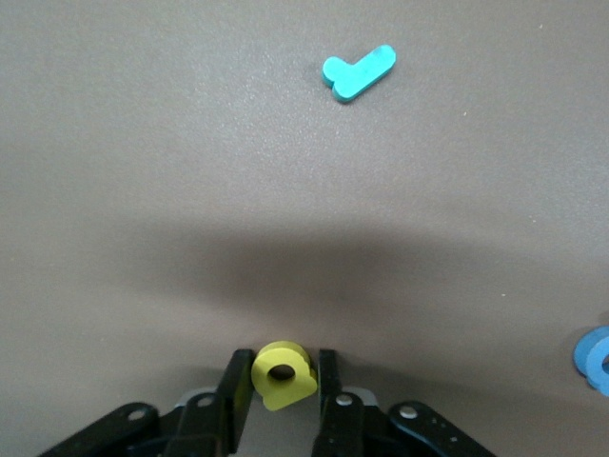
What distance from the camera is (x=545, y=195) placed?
0.485ft

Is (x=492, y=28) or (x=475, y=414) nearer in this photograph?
(x=492, y=28)

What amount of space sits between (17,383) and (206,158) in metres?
0.127

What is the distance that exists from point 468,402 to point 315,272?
0.291 feet

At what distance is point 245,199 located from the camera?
5.82 inches

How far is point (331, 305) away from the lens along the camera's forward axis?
0.154m

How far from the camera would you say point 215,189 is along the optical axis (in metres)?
0.147

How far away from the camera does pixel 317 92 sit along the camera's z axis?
5.61 inches

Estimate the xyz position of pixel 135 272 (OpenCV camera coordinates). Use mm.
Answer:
(-71, 17, 152)

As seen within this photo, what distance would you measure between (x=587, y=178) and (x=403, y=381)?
0.368ft

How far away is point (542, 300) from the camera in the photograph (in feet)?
0.504

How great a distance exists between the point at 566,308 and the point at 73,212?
20.8 centimetres

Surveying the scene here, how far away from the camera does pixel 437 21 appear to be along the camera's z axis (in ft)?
0.457

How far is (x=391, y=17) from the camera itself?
0.139 m

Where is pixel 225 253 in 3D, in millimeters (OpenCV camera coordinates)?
(-34, 9, 151)

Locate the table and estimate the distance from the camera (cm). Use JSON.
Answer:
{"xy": [144, 144], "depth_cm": 14.5}

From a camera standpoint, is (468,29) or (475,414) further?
(475,414)
